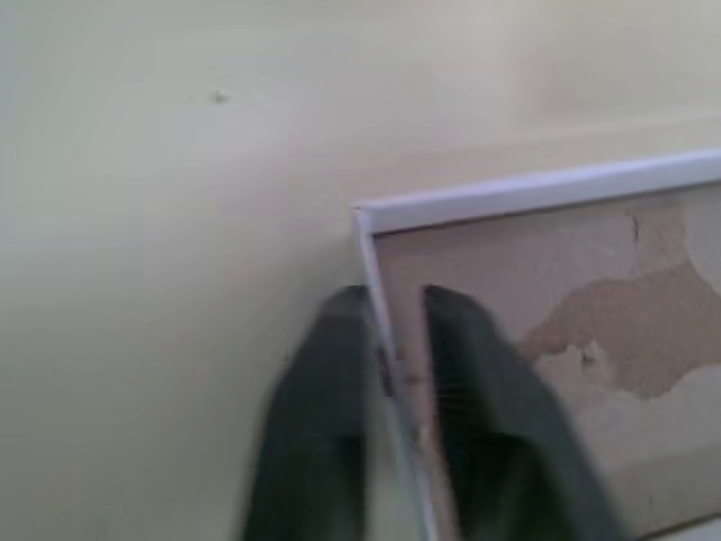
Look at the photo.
The range from the camera to pixel [638, 203] is 12.0 cm.
The range from the camera to the box wall at pixel [542, 191] is 11.5 cm.
The scene depth at pixel [536, 239] is 11.4 cm.
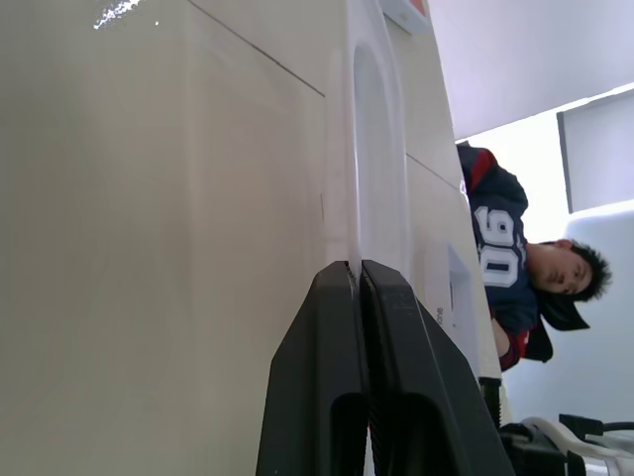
The range from the camera to pixel [230, 56] is 21.4 cm.
The range from the camera to the person at pixel [510, 273] is 100.0 cm.
The scene depth at pixel [274, 85] is 24.6 cm.
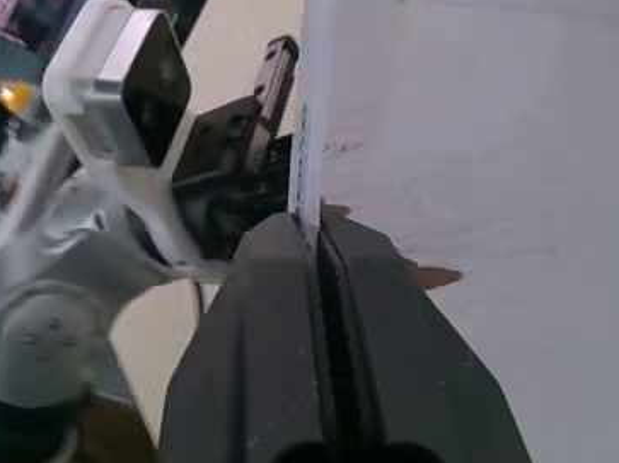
The range from the camera to pixel [606, 154] is 13.2 cm.
The range from the camera to pixel [353, 239] is 8.2 cm.
The scene depth at pixel [86, 55] is 20.4 cm.
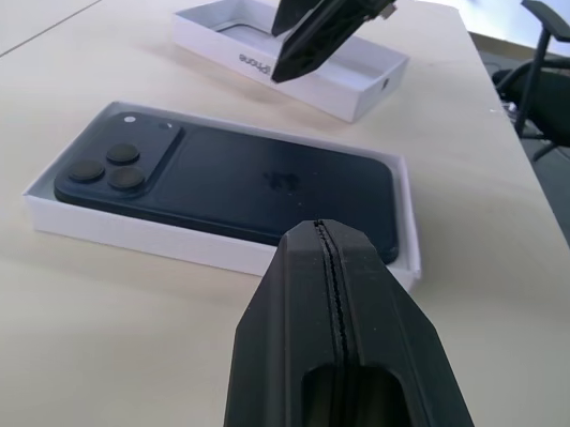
The range from the camera to pixel [144, 108] is 22.9 cm.
The range from the camera to pixel [298, 36] is 26.0 cm.
The scene depth at pixel [36, 191] is 17.9 cm.
